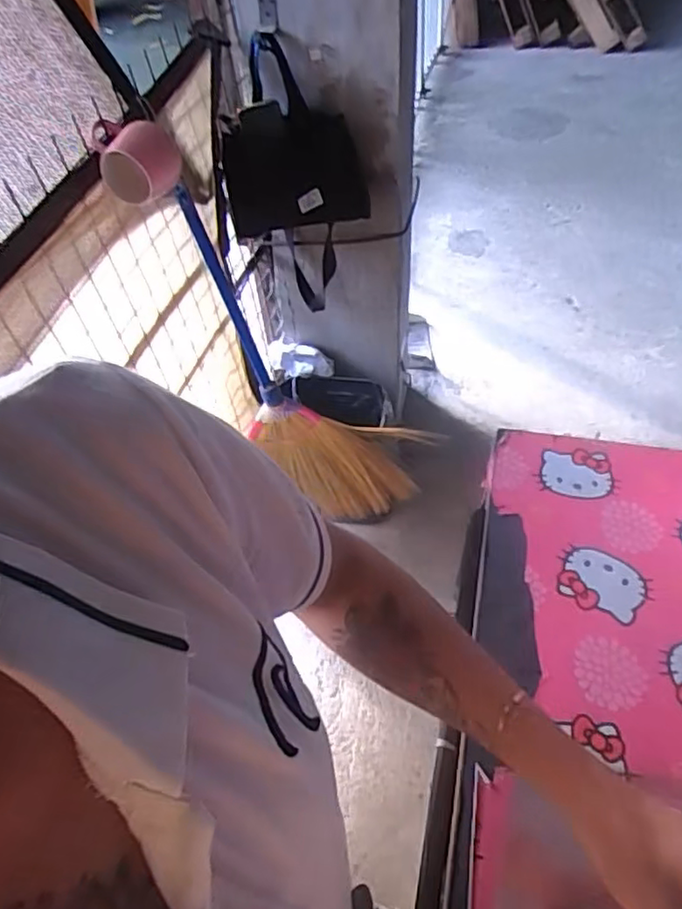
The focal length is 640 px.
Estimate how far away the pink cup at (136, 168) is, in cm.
89.3
